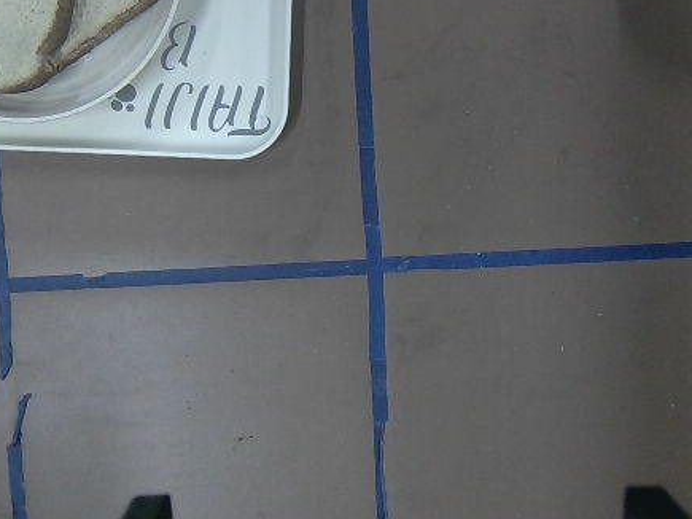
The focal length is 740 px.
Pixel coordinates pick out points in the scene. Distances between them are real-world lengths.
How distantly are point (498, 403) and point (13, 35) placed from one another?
375 millimetres

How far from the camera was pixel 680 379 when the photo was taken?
47.5 cm

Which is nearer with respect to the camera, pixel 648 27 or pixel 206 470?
pixel 648 27

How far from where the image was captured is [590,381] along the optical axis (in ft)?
1.563

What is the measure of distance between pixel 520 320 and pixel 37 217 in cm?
31.7

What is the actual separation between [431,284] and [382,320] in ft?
0.129

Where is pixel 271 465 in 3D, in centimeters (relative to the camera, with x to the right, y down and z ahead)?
(-4.9, 13.4, 48.6)

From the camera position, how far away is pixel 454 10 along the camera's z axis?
1.501 feet

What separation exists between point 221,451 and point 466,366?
0.552 feet

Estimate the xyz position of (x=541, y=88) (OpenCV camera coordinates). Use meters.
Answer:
(0.122, -0.107, 0.460)

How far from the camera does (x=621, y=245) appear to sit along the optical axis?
468 mm

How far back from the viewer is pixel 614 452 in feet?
1.576

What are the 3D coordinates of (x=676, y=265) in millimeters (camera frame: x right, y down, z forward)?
(208, 3, 468)

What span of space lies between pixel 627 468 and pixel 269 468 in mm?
231

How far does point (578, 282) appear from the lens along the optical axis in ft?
1.545

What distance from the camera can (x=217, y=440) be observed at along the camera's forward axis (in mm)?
484

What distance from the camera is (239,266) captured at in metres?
0.475

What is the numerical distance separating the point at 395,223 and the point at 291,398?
0.132m

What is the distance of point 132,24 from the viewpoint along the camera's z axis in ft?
1.520
